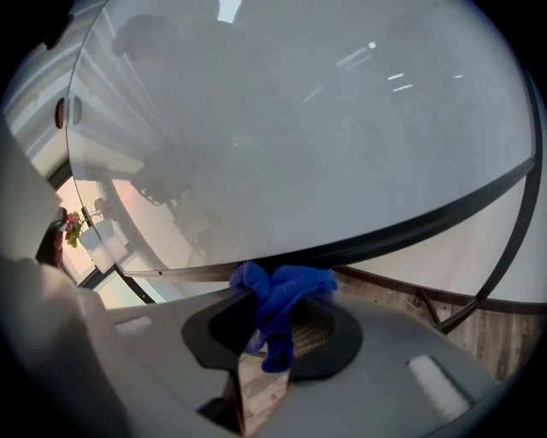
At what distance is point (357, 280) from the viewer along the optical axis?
0.793m

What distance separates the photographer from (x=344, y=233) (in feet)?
0.273

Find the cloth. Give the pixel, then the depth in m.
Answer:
(286, 294), 0.082 m

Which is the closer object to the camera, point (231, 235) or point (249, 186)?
point (249, 186)

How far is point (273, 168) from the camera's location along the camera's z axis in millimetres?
63

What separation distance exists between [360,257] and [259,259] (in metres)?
0.077

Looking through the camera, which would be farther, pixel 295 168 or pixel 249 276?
pixel 249 276

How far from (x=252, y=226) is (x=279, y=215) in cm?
2.2

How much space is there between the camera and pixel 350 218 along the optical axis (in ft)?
0.244

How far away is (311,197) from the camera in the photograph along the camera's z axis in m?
0.065

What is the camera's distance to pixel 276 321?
0.276ft

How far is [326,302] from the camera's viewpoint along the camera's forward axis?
6.7 cm

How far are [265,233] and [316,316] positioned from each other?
65 millimetres

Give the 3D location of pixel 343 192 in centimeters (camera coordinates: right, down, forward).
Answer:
(3.5, -1.3, 6.0)

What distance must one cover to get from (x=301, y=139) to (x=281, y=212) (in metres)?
0.049

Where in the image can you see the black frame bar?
(402, 231)

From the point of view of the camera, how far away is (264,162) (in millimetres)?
63

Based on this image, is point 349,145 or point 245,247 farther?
point 245,247

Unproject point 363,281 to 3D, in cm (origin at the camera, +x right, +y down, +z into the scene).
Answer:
(64.4, 45.1, 76.2)
